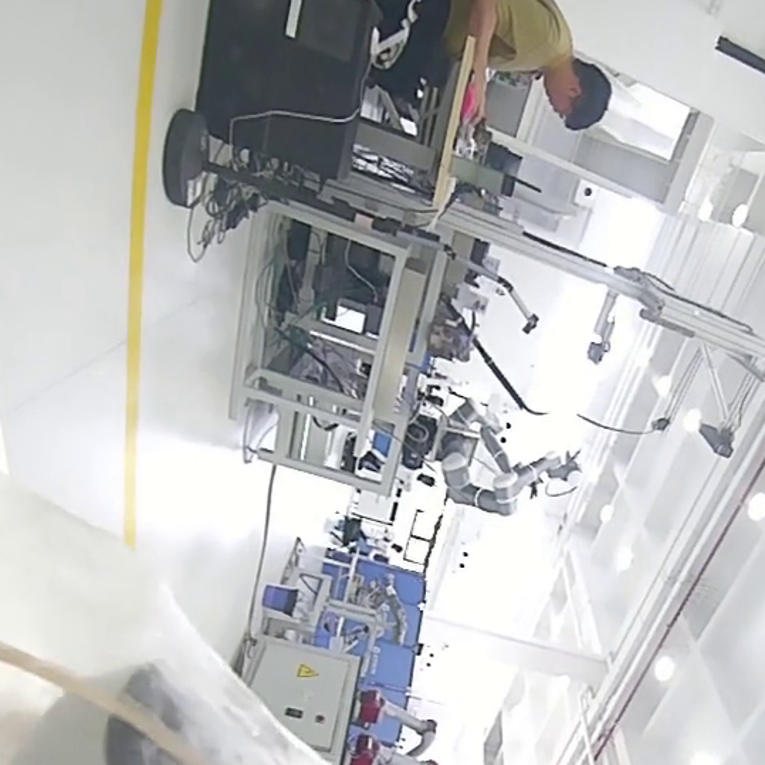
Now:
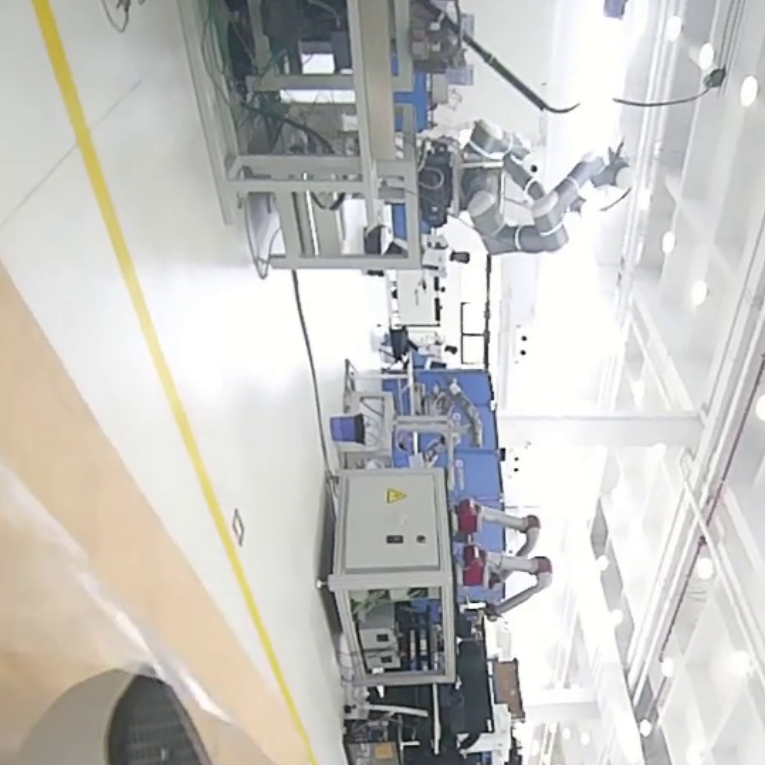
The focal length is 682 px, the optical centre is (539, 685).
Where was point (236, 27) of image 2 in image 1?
[290, 271]
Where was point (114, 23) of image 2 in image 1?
[191, 254]
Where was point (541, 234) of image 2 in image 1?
[497, 501]
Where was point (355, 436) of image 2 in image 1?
[284, 607]
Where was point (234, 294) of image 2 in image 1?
[217, 467]
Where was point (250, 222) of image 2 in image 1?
[251, 418]
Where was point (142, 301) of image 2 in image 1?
[133, 456]
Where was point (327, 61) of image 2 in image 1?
[358, 320]
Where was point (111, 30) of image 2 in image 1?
[187, 259]
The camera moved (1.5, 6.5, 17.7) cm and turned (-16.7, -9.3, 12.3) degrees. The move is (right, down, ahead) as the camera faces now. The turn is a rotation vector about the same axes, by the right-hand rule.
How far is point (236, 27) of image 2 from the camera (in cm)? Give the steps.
Same point in image 1: (290, 271)
Lens distortion: too large to triangulate
Depth by eye ≈ 271.7 cm
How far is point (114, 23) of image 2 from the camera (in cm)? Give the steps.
Same point in image 1: (191, 254)
Lens distortion: too large to triangulate
Depth by eye ≈ 172.2 cm
